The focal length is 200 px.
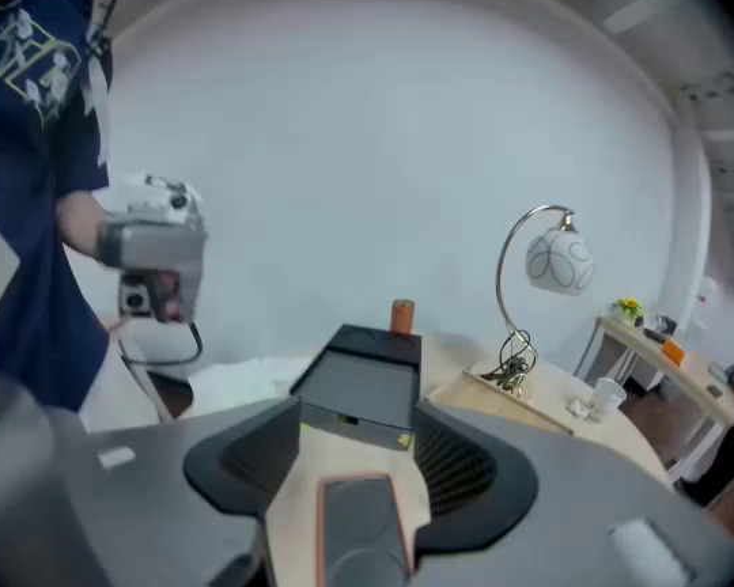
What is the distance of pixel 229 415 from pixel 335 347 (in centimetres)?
36.2

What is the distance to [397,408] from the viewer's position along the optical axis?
299 mm

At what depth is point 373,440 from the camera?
28.0cm

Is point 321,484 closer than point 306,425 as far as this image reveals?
Yes

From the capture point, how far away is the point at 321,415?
0.287 meters

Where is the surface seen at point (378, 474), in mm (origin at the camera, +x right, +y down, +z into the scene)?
(20, 261, 235)

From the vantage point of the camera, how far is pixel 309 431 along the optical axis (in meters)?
0.295

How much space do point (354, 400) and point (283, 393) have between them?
0.158 m

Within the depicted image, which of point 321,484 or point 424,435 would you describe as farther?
point 321,484

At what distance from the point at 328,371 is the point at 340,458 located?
0.515ft

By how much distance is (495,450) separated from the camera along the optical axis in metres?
0.051

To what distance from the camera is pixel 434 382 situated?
0.459 meters

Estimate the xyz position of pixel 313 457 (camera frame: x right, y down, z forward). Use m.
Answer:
(-0.080, 0.250, 0.253)

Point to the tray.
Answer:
[360, 537]

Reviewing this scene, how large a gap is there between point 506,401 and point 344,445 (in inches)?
11.24

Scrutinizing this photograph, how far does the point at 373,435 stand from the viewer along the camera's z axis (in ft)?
0.903

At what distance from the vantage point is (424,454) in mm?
93
